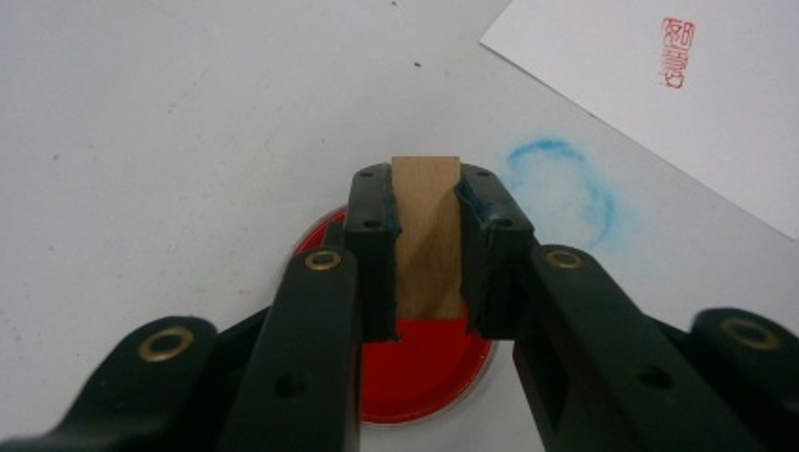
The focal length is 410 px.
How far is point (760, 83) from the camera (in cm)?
16.7
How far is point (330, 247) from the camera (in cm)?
8.3
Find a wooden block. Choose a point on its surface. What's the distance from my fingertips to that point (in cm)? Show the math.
Where the fingertips would meet: at (417, 208), depth ≈ 10.8 cm
Wooden block: at (424, 176), depth ≈ 9.9 cm
Forward = object depth - fingertip depth = 9.9 - 10.8 = -0.9 cm
Right of the fingertips ≈ 0.1 cm
Down from the fingertips ≈ -0.7 cm
Straight-line distance = sqrt(forward^2 + right^2 + down^2) = sqrt((-0.9)^2 + 0.1^2 + (-0.7)^2) = 1.1 cm
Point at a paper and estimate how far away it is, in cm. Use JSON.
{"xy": [677, 68], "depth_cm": 17.1}
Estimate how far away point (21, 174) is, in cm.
17.6
